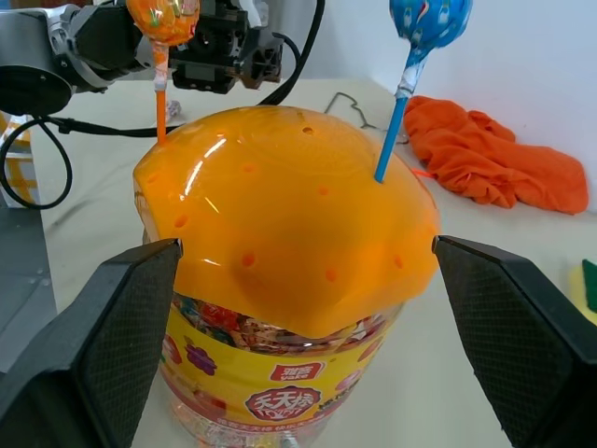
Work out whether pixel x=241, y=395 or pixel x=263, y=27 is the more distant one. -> pixel x=263, y=27
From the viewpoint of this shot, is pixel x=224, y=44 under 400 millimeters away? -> yes
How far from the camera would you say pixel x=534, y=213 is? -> 580 millimeters
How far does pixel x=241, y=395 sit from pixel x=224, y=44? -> 202 millimeters
